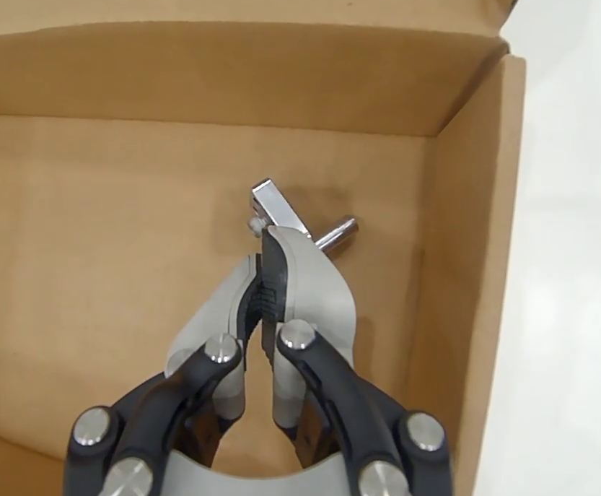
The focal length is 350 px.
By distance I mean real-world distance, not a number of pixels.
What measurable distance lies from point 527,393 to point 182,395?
6.36 inches

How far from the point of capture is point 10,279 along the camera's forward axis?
7.23 inches

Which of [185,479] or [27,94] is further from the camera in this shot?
[27,94]

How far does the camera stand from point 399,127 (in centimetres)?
16.7

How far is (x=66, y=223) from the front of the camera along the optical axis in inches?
7.20

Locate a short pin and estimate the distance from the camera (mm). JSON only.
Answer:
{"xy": [338, 235], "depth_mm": 164}

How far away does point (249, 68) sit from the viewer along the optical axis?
13.6 cm

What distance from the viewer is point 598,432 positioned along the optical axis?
6.46 inches

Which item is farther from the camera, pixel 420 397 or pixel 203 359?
pixel 420 397

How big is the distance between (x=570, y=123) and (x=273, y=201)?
140mm

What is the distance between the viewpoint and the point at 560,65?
173mm

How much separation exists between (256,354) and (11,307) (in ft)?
0.503

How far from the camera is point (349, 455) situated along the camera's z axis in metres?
0.065

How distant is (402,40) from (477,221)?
63 mm

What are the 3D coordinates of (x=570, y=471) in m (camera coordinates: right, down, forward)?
(0.123, 0.102, 0.164)

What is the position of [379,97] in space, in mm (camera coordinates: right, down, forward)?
(33, -61, 147)

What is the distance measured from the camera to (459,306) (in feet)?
0.406

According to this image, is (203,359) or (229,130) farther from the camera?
(229,130)
